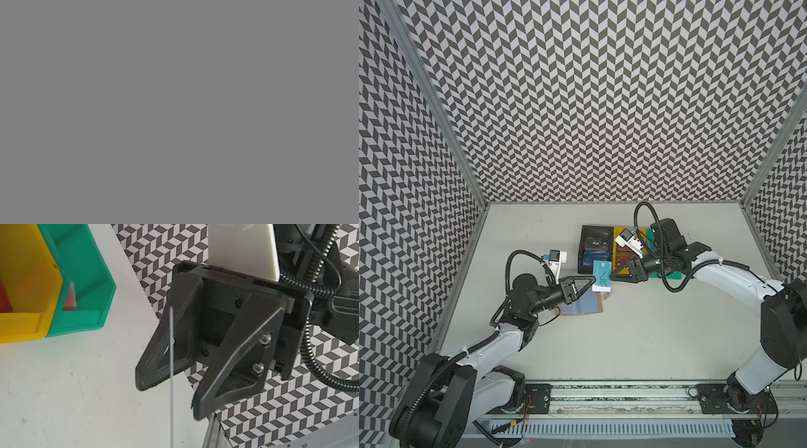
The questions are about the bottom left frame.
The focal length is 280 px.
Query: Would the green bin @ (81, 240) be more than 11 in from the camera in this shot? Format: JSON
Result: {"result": true}
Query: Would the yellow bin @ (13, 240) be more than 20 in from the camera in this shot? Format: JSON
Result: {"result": false}
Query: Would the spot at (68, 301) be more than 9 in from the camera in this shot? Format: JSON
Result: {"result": true}
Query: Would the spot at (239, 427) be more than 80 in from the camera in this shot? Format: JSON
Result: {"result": false}
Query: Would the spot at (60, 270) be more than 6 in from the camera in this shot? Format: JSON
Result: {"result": true}
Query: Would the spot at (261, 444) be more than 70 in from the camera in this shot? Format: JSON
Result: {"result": false}
